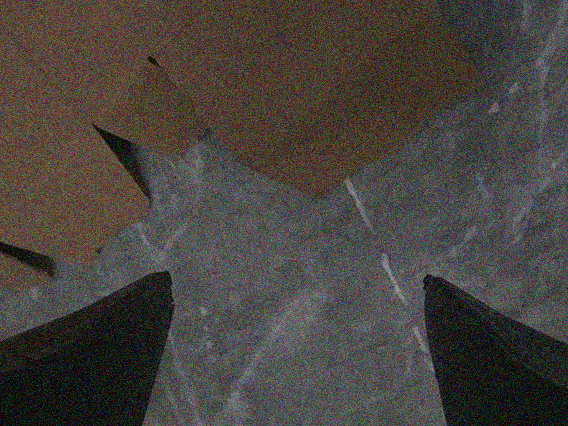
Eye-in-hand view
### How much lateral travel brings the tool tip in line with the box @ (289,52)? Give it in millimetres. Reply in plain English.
3 mm to the left to line up with the box @ (289,52).

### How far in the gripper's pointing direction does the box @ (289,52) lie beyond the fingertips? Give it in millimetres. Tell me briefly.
Still 66 mm.

